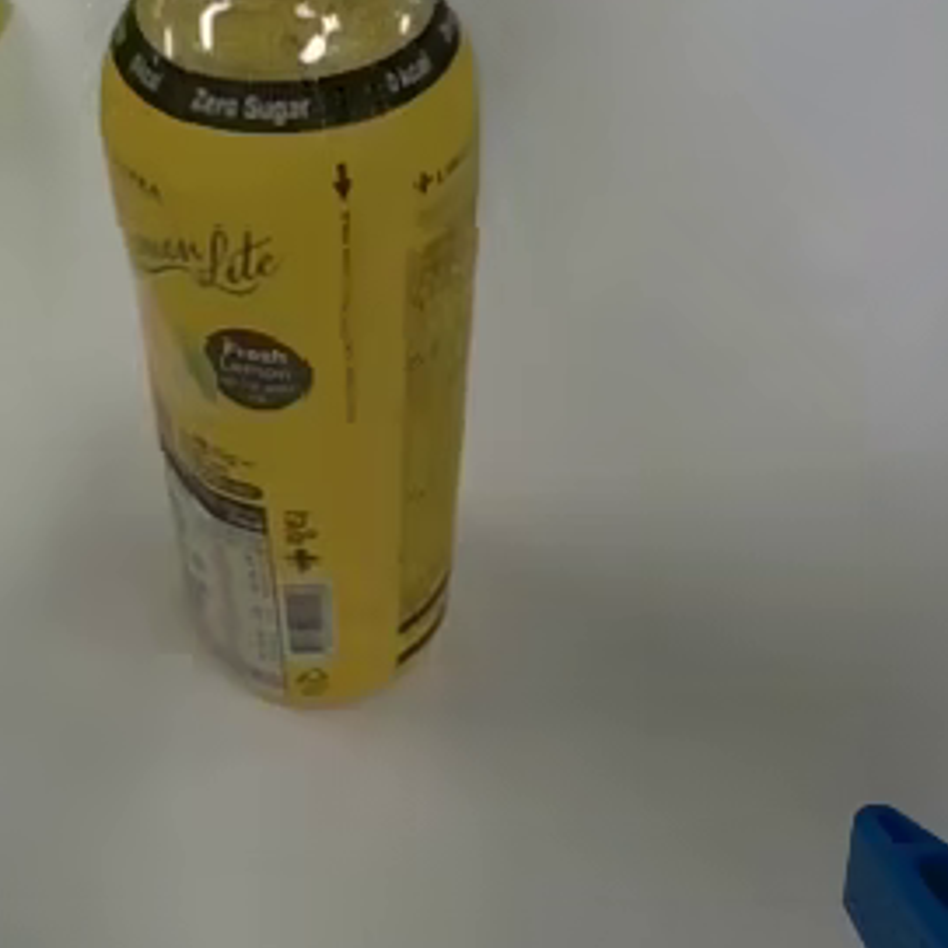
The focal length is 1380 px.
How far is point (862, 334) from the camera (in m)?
0.402
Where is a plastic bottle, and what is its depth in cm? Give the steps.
Location: (281, 344)
Edge pixels: (117, 206), (477, 206)
Apparent size = 477 - 117 = 360 px
Real size ≈ 5.9 cm
Distance from the camera = focal length * real size / apparent size = 1380 * 5.9 / 360 = 22.6 cm
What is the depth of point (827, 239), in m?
0.429
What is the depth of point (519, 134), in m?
0.463
